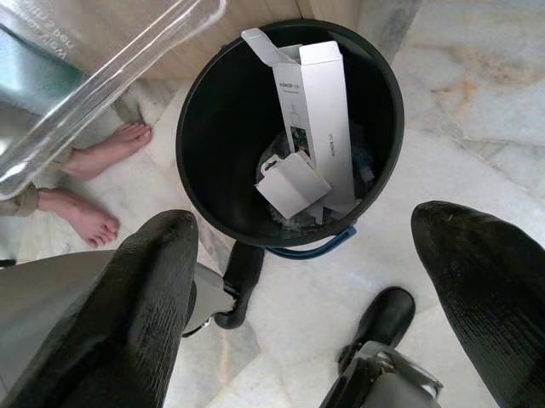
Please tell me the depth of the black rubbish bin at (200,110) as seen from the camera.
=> Roughly 48.3 cm.
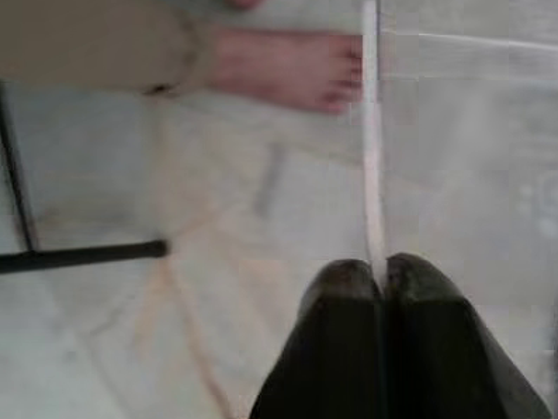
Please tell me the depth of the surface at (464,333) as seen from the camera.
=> Roughly 6.6 cm.
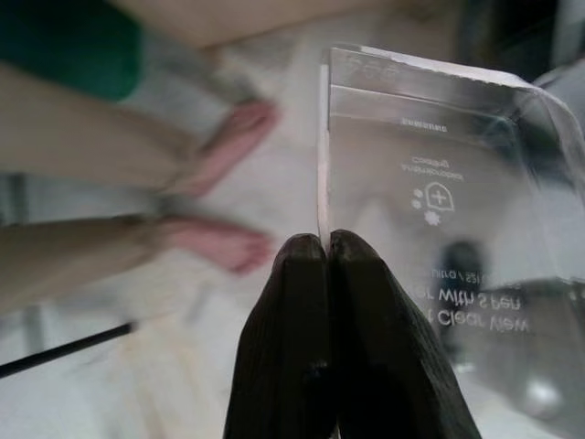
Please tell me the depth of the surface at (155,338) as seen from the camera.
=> Roughly 79.8 cm.
